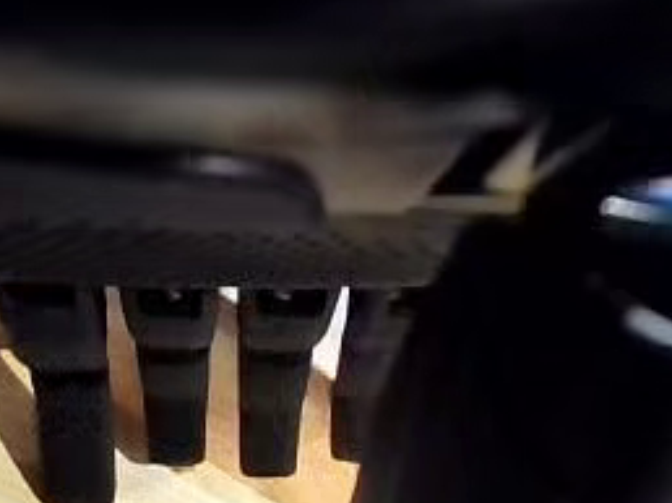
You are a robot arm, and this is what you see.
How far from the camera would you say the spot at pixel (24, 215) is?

6.2 centimeters.

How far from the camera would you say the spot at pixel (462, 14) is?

4.9 centimeters.

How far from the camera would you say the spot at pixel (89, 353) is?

12.1 centimeters.

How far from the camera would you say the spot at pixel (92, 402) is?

12.7 centimeters.

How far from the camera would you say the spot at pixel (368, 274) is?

8.0 centimeters.

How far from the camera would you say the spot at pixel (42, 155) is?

5.4 centimeters.

